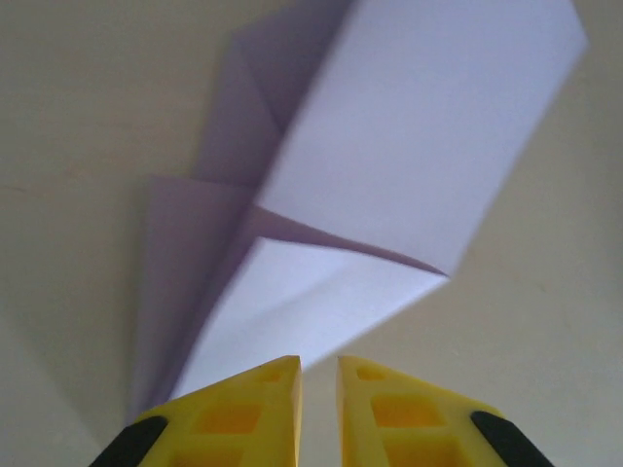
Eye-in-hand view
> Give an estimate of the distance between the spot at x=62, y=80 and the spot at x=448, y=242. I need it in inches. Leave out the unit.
5.7
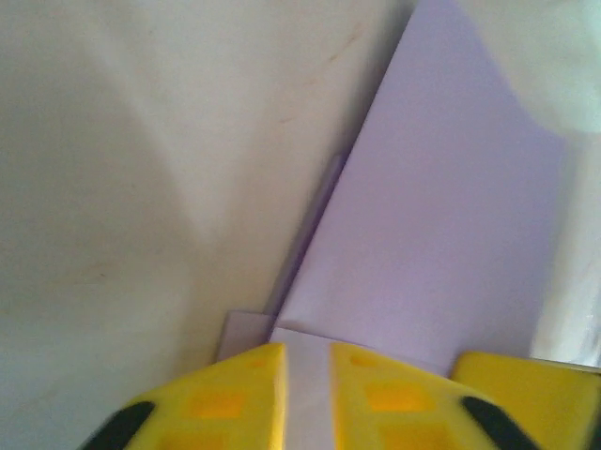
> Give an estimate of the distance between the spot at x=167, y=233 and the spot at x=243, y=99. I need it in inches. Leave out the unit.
1.3
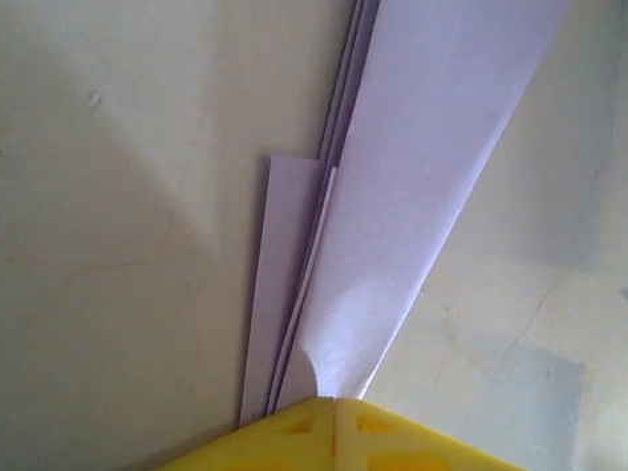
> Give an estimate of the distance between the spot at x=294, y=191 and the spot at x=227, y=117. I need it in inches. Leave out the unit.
0.7
